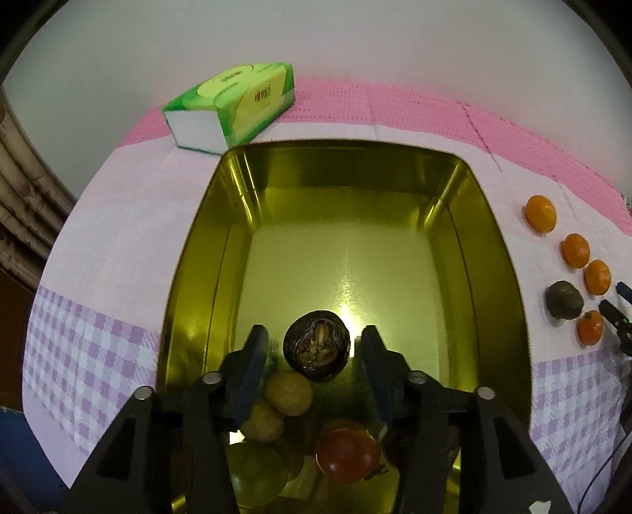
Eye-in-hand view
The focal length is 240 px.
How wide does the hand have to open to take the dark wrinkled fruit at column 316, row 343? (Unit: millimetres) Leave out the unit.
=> 35
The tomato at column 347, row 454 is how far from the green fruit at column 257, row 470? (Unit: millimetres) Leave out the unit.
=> 42
